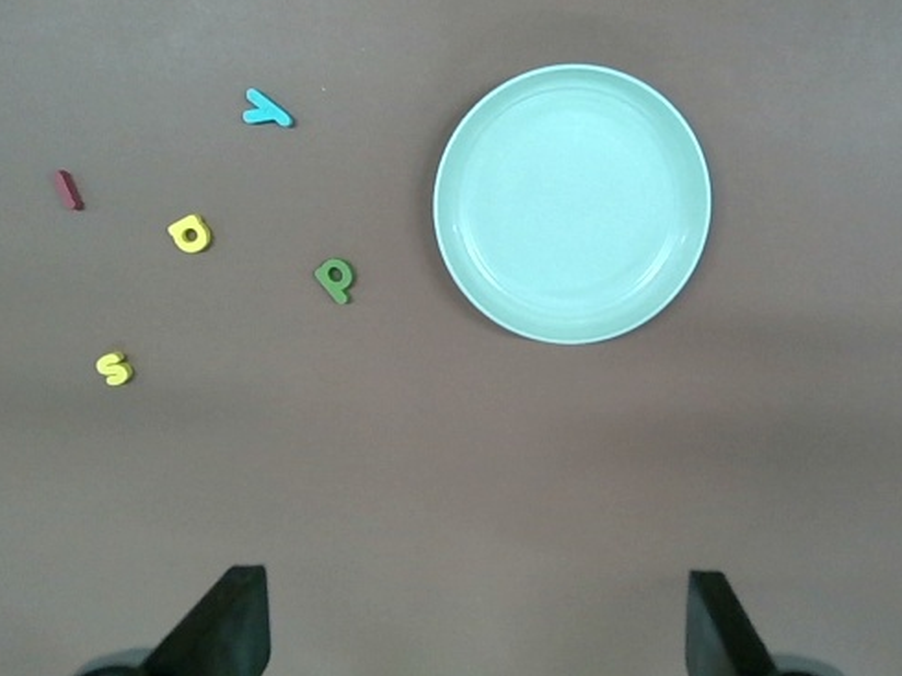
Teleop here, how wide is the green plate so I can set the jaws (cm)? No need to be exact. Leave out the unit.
20
